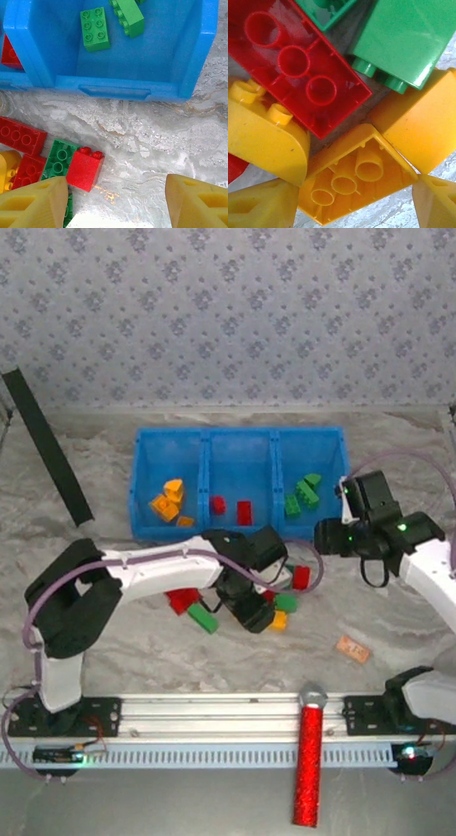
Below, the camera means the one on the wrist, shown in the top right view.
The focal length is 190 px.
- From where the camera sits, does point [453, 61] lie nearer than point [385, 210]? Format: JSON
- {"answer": true}
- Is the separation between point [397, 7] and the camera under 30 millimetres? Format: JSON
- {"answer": false}
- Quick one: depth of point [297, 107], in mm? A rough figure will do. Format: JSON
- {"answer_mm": 85}
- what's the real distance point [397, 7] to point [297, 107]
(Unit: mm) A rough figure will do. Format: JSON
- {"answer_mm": 56}
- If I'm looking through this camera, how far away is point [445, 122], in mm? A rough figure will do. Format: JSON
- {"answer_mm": 79}
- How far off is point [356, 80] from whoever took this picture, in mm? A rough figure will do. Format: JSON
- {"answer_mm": 82}
